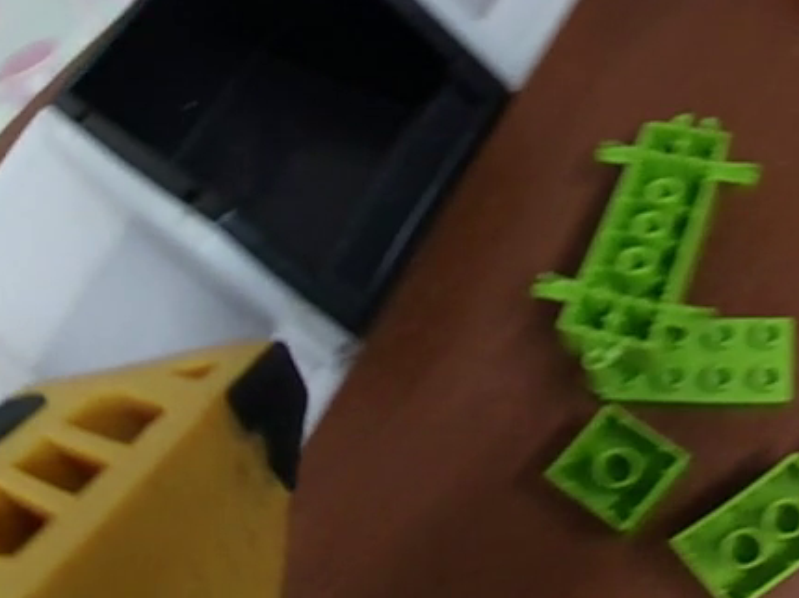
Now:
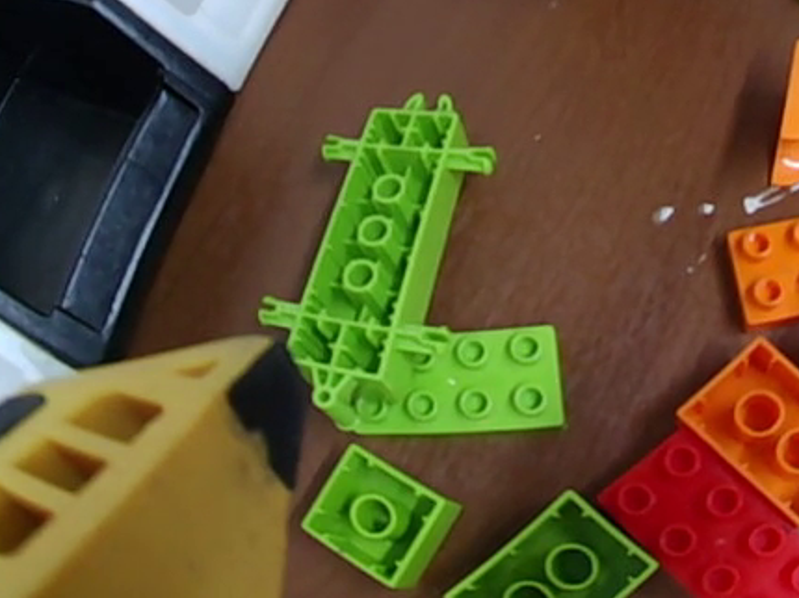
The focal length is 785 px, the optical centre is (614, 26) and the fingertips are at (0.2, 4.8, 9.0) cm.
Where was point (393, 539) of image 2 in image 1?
[627, 489]
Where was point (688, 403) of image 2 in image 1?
out of view
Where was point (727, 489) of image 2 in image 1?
out of view
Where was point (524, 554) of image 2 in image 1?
[747, 505]
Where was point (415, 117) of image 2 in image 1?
[688, 133]
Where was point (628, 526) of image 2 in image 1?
out of view
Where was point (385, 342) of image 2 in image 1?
[655, 318]
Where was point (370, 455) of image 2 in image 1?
[622, 415]
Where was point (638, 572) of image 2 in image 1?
out of view
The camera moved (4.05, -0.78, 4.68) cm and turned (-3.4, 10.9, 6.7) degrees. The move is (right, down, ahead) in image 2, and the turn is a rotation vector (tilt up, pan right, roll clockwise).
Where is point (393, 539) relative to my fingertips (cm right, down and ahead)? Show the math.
In image 1: (627, 489)
Lens distortion: too large to triangulate
Depth by eye ≈ 17.4 cm
Right of the camera ≈ -6.2 cm
Down from the camera ≈ 14.4 cm
Offset = (right, down, depth) − fingertips = (-6.2, 14.4, 17.4) − (0.2, 4.8, 9.0) = (-6.4, 9.6, 8.4) cm
Would closing now pinch that exact spot? no
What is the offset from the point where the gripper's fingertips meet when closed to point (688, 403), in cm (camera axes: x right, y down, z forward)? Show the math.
In image 1: out of view, so can't triangulate
Depth by eye ≈ 18.6 cm
Right of the camera ≈ 1.9 cm
Down from the camera ≈ 9.9 cm
Offset = (right, down, depth) − fingertips = (1.9, 9.9, 18.6) − (0.2, 4.8, 9.0) = (1.7, 5.1, 9.6) cm
Would closing now pinch that exact spot? no
